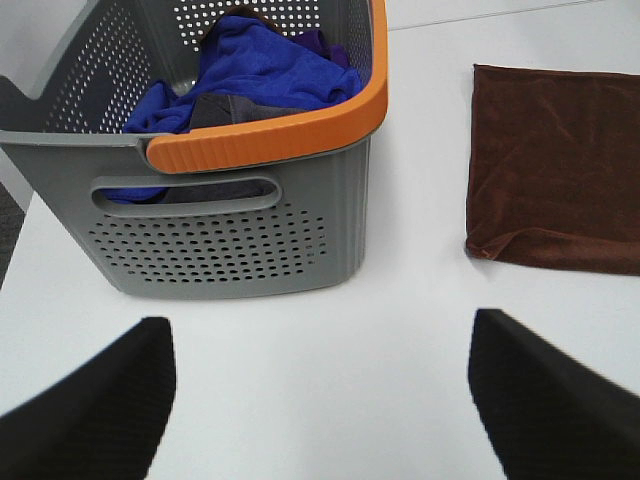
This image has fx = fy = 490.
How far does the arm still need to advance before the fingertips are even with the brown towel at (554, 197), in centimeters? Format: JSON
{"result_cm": 34.4}
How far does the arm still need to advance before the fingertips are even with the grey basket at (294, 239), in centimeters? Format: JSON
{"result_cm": 23.3}
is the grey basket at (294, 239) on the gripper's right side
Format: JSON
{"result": false}
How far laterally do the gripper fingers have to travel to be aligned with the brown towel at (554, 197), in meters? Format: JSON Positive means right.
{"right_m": 0.230}
